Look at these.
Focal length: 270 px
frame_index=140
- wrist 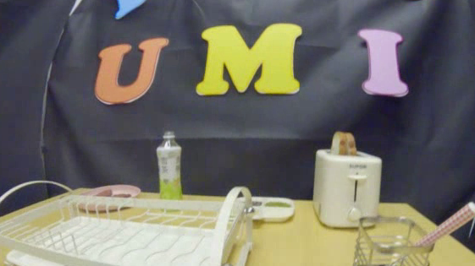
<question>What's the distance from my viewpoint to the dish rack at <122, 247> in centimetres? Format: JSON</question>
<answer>{"answer_cm": 40.4}</answer>
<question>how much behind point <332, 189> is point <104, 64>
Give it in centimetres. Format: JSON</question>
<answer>{"answer_cm": 52.0}</answer>
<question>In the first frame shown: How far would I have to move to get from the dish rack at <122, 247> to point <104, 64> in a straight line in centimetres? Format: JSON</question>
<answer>{"answer_cm": 92.4}</answer>
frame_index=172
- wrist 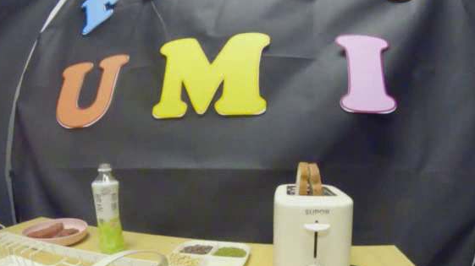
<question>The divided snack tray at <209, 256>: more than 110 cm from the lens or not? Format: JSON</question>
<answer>{"answer": false}</answer>
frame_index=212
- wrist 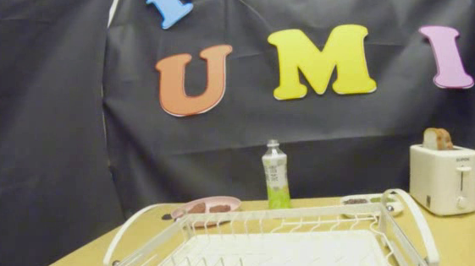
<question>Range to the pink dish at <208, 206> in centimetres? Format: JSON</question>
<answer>{"answer_cm": 81.3}</answer>
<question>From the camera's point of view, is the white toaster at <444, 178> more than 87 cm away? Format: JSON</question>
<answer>{"answer": false}</answer>
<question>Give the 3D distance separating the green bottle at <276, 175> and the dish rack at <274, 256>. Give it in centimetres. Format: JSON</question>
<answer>{"answer_cm": 27.2}</answer>
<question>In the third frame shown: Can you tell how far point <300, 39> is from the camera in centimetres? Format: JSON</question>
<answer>{"answer_cm": 94.0}</answer>
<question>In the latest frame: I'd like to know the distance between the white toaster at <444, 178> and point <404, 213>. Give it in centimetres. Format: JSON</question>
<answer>{"answer_cm": 14.6}</answer>
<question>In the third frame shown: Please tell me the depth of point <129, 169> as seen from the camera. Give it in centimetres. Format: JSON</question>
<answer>{"answer_cm": 107.7}</answer>
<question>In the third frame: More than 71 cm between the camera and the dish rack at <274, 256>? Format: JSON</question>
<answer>{"answer": false}</answer>
